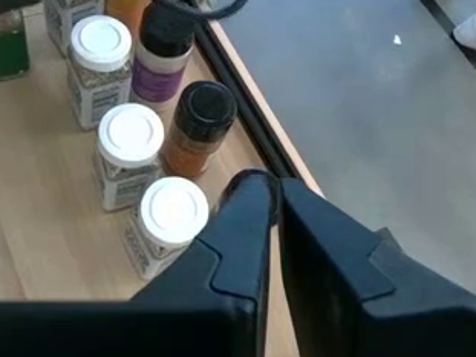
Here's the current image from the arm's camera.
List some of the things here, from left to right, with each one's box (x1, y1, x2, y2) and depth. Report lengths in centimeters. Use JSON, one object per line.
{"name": "clear spice jar", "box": [67, 15, 132, 129], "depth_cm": 36.7}
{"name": "clear spice jar", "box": [95, 103, 164, 211], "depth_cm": 33.6}
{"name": "white-capped spice jar", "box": [124, 178, 210, 279], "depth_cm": 31.8}
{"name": "black-capped spice jar", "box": [132, 3, 194, 109], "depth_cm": 38.9}
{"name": "black-capped spice jar", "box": [162, 81, 237, 179], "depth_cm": 36.3}

